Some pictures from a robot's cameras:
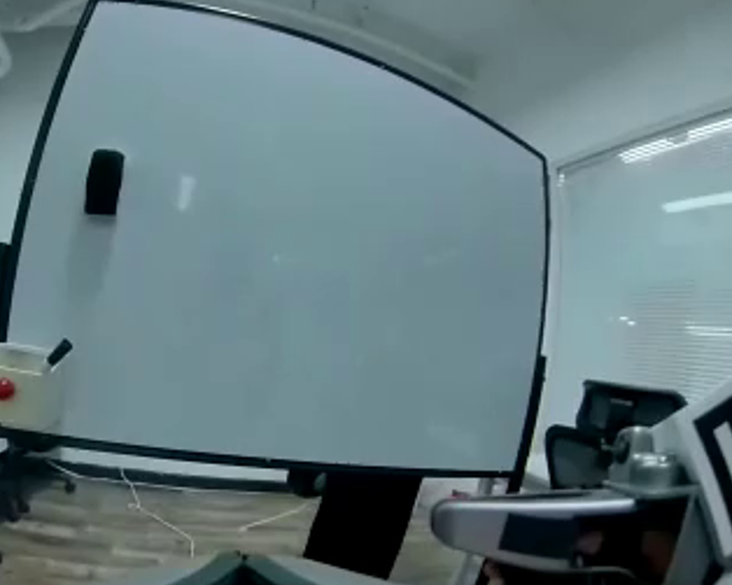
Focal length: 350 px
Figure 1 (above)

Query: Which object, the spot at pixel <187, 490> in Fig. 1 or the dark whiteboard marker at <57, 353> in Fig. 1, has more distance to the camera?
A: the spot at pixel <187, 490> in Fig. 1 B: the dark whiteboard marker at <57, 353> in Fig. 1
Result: A
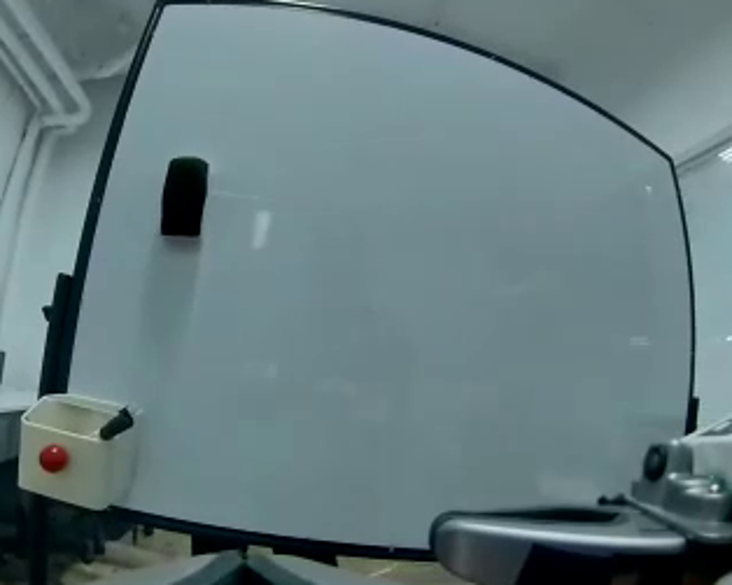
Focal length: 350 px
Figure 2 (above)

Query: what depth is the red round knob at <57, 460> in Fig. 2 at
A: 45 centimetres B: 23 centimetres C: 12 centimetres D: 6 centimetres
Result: B
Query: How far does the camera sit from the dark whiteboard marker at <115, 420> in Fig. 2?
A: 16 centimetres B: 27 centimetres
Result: B
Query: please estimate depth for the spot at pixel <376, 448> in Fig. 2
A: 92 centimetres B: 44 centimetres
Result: B
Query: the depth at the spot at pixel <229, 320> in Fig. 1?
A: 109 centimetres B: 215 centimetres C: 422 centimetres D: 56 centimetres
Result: D
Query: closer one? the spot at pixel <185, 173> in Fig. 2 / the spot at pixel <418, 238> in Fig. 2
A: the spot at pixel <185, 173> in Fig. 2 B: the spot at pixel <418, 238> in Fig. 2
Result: A
